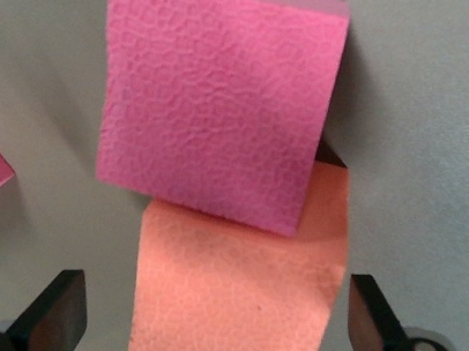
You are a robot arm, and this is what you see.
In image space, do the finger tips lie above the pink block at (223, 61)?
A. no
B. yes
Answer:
A
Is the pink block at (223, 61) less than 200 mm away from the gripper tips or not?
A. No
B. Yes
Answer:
B
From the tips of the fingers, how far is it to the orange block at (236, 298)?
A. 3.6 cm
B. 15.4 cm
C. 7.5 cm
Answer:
A
